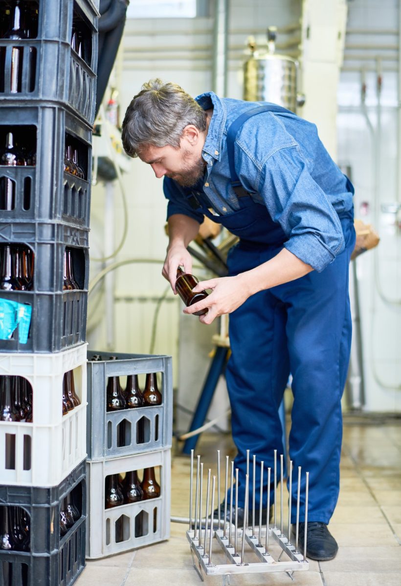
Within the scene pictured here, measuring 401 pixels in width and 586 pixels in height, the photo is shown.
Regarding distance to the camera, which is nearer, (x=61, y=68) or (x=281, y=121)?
(x=61, y=68)

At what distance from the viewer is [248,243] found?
6.17 feet

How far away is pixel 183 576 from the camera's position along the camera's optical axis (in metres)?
1.54

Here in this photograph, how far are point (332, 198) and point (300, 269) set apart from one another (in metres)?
0.35

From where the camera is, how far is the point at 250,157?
148cm

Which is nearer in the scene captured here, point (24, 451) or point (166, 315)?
point (24, 451)

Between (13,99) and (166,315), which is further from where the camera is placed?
(166,315)

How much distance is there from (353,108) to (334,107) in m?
0.63

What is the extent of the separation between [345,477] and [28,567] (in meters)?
1.54

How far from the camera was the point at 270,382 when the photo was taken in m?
1.88

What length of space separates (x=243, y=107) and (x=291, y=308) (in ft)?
1.84

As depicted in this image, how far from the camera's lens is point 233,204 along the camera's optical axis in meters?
1.69

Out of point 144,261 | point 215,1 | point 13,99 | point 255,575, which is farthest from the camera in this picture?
point 215,1

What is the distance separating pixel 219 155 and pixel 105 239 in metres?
1.88

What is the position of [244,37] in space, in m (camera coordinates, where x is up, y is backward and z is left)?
(1.57, -3.84, -0.27)

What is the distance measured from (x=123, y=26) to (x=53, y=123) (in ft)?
2.40

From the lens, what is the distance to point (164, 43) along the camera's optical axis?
384 centimetres

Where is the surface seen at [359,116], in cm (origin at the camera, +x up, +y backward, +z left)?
(108, -383, -97)

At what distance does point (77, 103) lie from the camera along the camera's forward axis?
1.41m

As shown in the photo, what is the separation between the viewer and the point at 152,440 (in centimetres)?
174

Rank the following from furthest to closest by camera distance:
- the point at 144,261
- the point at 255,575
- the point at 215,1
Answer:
the point at 215,1 > the point at 144,261 > the point at 255,575

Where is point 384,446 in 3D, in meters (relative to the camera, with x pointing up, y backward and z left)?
(-0.75, -3.08, -0.90)

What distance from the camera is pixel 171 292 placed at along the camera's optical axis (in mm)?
3863
